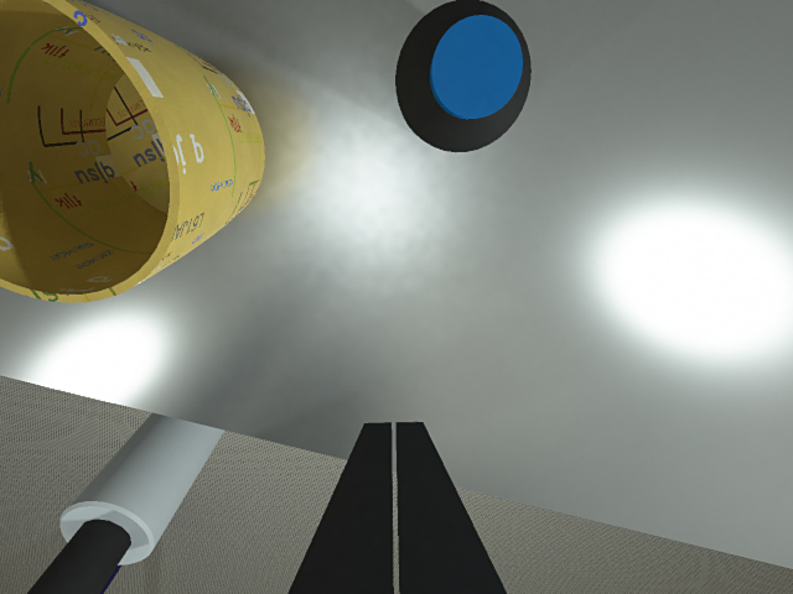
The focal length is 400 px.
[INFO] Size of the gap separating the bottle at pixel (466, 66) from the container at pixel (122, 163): 8.4 cm
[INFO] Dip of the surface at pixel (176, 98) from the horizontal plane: 89°
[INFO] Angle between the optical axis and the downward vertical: 23°
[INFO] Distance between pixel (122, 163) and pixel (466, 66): 24.3 cm
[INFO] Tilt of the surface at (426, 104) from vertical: 32°
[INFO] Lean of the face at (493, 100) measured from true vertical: 90°
